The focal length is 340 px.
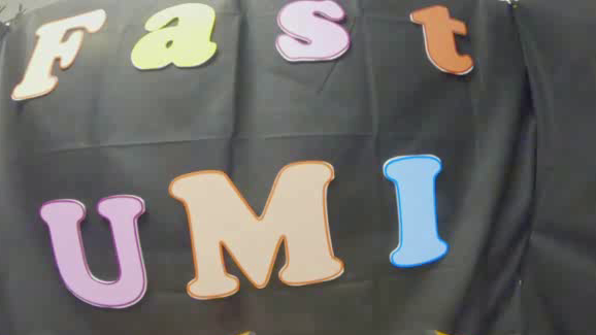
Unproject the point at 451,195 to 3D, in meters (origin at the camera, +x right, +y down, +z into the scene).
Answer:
(0.398, 0.078, 0.816)

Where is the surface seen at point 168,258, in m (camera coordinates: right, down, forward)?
(-0.294, 0.220, 0.690)

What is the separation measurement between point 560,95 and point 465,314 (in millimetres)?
798

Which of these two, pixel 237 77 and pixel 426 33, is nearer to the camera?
pixel 237 77

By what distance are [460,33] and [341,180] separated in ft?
2.323

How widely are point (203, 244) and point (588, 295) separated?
0.979m

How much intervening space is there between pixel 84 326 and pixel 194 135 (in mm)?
615

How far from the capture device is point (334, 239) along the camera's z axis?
2.450 feet

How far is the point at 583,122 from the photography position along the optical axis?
68.0 centimetres

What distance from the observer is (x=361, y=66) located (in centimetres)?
84.6

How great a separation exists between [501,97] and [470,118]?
0.525 feet

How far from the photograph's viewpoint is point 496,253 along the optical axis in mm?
819

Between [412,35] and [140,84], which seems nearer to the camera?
[140,84]

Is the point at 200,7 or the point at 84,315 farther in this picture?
the point at 200,7

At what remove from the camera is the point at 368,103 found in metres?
0.827

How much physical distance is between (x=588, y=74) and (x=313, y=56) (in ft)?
2.539

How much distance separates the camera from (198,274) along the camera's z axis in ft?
2.252

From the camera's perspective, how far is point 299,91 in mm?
808

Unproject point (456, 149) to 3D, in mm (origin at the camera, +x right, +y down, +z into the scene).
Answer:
(424, -63, 844)

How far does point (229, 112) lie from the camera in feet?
2.523

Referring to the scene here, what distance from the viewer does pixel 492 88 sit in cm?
90.7
